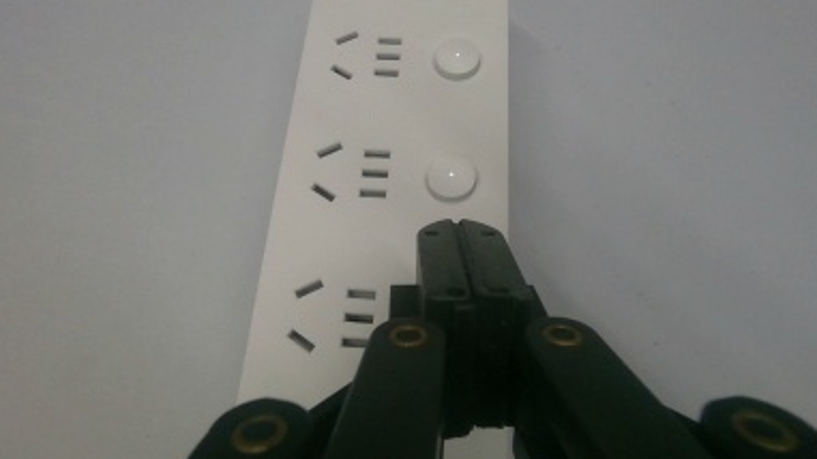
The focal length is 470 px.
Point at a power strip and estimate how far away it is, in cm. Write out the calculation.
Position in the image: (397, 155)
Opposite edges: (282, 170), (508, 212)
Apparent span = √((508 − 282)² + (212 − 170)²) = 230 px
Physical span ≈ 6.4 cm
Distance from the camera = focal length × physical span / apparent span = 470 × 6.4 / 230 = 13.1 cm
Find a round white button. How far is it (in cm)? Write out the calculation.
Position in the image: (457, 56)
Opposite edges: (436, 58), (479, 58)
Apparent span = 479 − 436 = 43 px
Physical span ≈ 1.3 cm
Distance from the camera = focal length × physical span / apparent span = 470 × 1.3 / 43 = 14.2 cm
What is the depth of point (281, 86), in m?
0.179
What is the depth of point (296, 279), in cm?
12.1
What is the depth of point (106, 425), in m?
0.140
